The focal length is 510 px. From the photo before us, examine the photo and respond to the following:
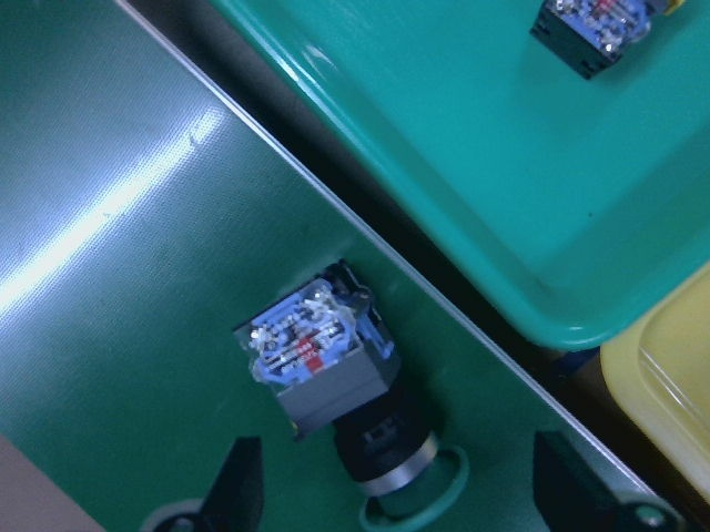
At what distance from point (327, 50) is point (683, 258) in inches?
6.67

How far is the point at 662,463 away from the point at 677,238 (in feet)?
0.334

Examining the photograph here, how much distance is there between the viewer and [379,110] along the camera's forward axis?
0.226 metres

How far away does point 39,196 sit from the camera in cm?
18.5

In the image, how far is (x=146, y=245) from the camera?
0.601 feet

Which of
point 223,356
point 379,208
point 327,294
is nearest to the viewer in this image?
point 327,294

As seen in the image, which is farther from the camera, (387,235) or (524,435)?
(387,235)

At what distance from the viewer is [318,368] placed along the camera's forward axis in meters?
0.159

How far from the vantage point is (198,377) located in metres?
0.186

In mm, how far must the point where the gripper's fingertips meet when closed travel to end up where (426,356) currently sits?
34

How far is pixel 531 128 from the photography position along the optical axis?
0.724ft

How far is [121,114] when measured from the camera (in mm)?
178

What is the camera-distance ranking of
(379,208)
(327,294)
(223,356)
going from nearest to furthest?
(327,294), (223,356), (379,208)

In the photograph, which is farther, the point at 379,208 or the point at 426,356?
the point at 379,208

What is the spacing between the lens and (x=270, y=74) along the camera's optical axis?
9.06 inches

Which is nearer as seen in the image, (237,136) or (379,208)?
(237,136)

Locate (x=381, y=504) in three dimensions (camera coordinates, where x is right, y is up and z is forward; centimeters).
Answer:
(0.7, -8.8, 18.6)

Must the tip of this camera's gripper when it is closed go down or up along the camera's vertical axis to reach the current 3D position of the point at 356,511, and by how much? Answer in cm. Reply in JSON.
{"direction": "down", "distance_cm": 3.1}

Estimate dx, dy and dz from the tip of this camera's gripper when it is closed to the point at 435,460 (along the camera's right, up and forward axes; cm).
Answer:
(1.5, -1.0, 2.2)

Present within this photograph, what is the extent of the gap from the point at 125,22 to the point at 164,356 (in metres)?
0.117

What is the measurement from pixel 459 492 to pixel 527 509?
0.078 m

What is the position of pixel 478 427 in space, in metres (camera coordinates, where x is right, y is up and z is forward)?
(0.041, -0.057, 0.178)

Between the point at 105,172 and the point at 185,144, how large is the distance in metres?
0.032

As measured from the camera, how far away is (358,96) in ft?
0.730

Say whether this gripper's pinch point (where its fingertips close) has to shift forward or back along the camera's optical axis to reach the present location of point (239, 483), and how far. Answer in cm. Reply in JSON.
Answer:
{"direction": "back", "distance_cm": 4.3}

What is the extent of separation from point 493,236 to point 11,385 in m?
0.202

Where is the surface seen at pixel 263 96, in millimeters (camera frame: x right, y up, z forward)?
(-45, 75, 233)
